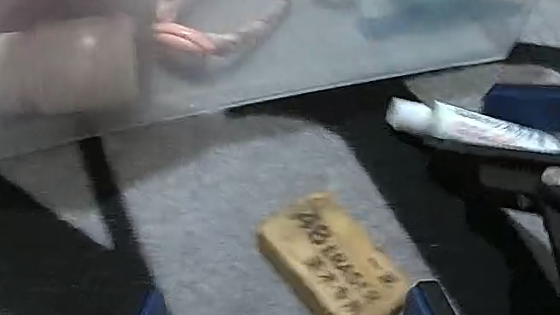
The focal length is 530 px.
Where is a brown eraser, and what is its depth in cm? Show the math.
Location: (317, 247)
Opposite edges: (297, 295), (368, 236)
Size in pixels = √((368 − 297)² + (295 − 236)²) = 92 px
Real size ≈ 2.5 cm
Distance from the camera = focal length × real size ÷ size in pixels = 530 × 2.5 ÷ 92 = 14.4 cm
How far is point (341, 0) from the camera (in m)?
0.151
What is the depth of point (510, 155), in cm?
14.4
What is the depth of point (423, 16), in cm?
17.1
